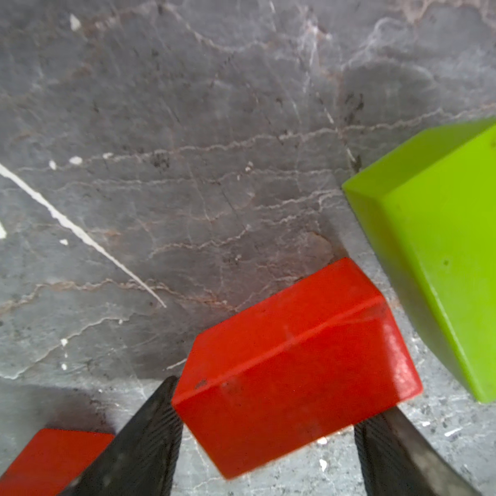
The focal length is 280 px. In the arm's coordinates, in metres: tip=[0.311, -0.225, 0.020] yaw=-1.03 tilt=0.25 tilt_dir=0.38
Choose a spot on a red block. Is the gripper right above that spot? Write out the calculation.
Red block: pixel (57, 453)
Spot straight below the gripper: (266, 378)
Gap right in the image ≈ -0.074 m
Gap up in the image ≈ -0.021 m
Image right, in the arm's axes = (cos(yaw), sin(yaw)) = (cos(-1.03), sin(-1.03)) = (0.515, -0.857)
Image up, in the arm's axes = (-sin(yaw), cos(yaw)) = (0.857, 0.515)
Move = gap right × image right + gap up × image up = -0.074 × (0.515, -0.857) + (-0.021) × (0.857, 0.515) = (-0.056, 0.053) m
Target = tip + move = (0.311, -0.225) + (-0.056, 0.053) = (0.255, -0.172) m
Distance to move = √((-0.056)² + 0.053²) = 0.077 m
Lined up (within 0.02 m)? 0.077 ≥ 0.02, so no
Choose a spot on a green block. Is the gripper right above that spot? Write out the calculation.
Green block: pixel (443, 202)
Spot straight below the gripper: (266, 378)
Gap right in the image ≈ 0.036 m
Gap up in the image ≈ 0.064 m
Image right, in the arm's axes = (cos(yaw), sin(yaw)) = (cos(-1.03), sin(-1.03)) = (0.515, -0.857)
Image up, in the arm's axes = (-sin(yaw), cos(yaw)) = (0.857, 0.515)
Move = gap right × image right + gap up × image up = 0.036 × (0.515, -0.857) + 0.064 × (0.857, 0.515) = (0.073, 0.002) m
Target = tip + move = (0.311, -0.225) + (0.073, 0.002) = (0.384, -0.223) m
Distance to move = √(0.073² + 0.002²) = 0.073 m
Lined up (within 0.02 m)? 0.073 ≥ 0.02, so no
